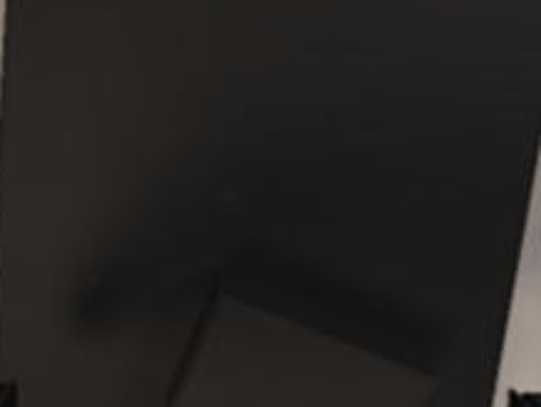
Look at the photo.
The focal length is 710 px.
Say the depth of the spot at pixel [75, 189].

18.2 centimetres

Would you say the box at [281, 182] lies more than 39 centimetres from where the camera is? Return a boolean.

false

Depth reading at the spot at pixel [75, 55]?

17.4 centimetres

Please tell me the depth of the spot at pixel [23, 219] as seen from the camera.

18.3 centimetres

What is the depth value of the spot at pixel [269, 11]?

17.4 centimetres

What's the camera depth reading for the spot at pixel [31, 390]?

19.4 centimetres

Distance from the box at [281, 182] to the spot at pixel [75, 55]?

6.2 centimetres

